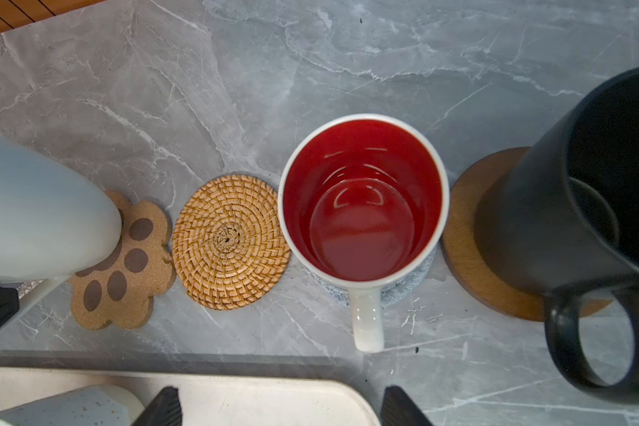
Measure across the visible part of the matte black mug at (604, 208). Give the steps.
Physical span ≈ 12.3 cm
Endpoints: (604, 82), (604, 400)
Apparent span = 400 − 82 = 318 px
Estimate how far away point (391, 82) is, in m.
0.259
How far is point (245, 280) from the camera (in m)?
0.246
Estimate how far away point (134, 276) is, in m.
0.270
